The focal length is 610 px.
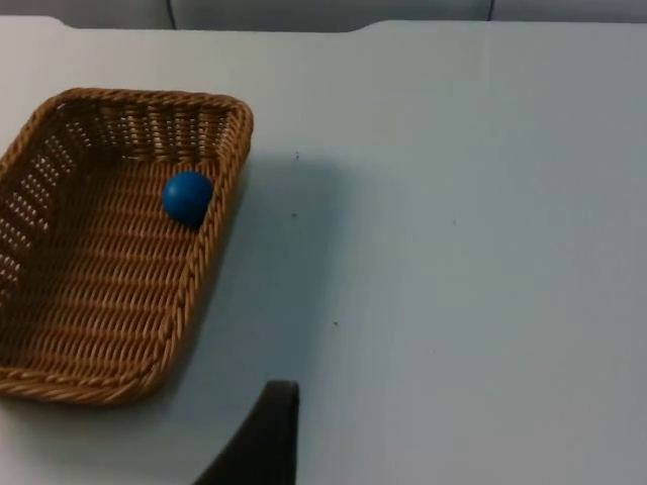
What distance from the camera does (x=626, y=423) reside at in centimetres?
40.0

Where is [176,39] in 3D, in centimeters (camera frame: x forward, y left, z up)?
(74.0, 17.4, 26.3)

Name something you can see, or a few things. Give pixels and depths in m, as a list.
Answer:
- desk (465, 223): 0.523 m
- basket (60, 314): 0.472 m
- ball (187, 197): 0.499 m

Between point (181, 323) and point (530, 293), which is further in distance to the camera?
point (530, 293)

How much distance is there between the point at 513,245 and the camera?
50.5 centimetres

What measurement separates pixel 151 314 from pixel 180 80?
32.6cm

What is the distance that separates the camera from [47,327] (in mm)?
464

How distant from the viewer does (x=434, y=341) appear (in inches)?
17.64

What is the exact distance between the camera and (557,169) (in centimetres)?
56.2

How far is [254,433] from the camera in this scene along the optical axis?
93 mm

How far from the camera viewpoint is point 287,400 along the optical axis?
105mm

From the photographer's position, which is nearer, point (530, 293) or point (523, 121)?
point (530, 293)

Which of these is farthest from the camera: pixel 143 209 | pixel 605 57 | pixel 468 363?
pixel 605 57

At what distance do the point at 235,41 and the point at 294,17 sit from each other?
3.68 inches

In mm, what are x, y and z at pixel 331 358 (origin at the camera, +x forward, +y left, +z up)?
(442, -6, -71)

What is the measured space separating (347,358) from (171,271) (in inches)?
6.35

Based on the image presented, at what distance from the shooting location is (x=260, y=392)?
427 mm

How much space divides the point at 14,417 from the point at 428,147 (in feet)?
1.359
